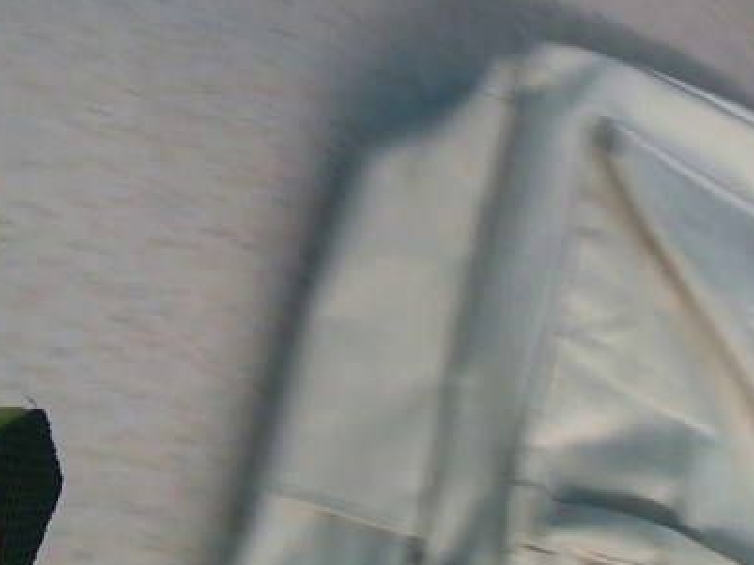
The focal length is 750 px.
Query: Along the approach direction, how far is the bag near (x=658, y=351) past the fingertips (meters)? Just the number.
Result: 0.152
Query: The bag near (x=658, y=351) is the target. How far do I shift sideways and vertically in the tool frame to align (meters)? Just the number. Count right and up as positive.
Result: [+0.089, -0.111]
